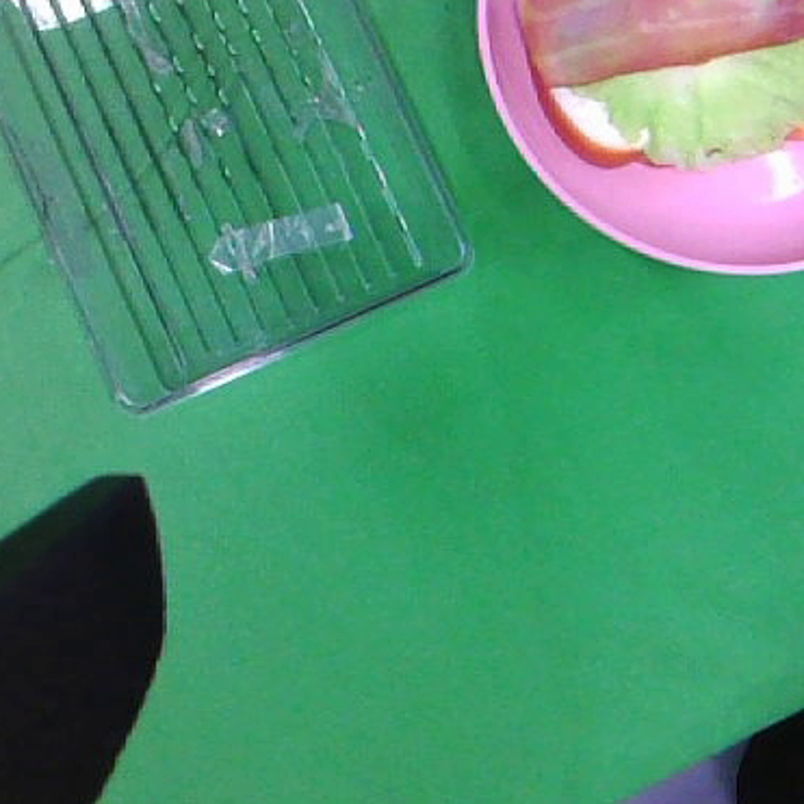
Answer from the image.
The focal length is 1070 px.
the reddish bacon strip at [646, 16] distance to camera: 17 inches
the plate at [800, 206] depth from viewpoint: 18 inches
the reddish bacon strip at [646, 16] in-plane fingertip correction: 2 inches to the right, then 1 inch up
